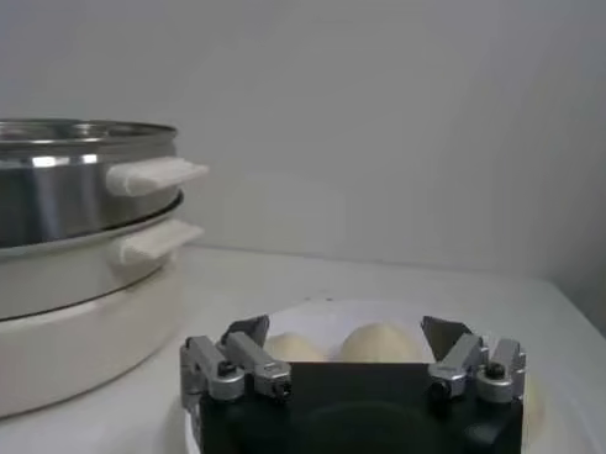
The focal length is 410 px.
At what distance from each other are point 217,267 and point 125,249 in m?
0.28

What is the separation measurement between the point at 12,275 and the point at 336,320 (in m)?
0.31

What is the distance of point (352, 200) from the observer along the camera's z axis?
0.66 metres

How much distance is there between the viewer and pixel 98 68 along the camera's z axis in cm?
70.6

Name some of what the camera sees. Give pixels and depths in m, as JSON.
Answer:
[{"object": "steamer", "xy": [41, 186], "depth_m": 0.287}]

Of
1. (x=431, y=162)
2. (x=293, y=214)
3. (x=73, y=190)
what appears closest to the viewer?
(x=73, y=190)

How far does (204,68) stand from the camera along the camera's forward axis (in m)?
0.65

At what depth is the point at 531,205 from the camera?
0.59 meters

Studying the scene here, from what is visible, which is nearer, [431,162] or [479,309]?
[479,309]

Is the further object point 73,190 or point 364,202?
point 364,202

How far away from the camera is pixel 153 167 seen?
13.28 inches

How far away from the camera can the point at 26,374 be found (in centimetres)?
31.0

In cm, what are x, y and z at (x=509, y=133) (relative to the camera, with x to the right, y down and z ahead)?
(29.7, -13.4, 56.3)

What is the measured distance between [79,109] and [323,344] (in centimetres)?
61.6

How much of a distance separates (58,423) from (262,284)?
0.29m

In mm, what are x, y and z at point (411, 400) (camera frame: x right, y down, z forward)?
(39, 62, 142)

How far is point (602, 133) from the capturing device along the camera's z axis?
1.753 ft

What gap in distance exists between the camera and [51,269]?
0.992 feet
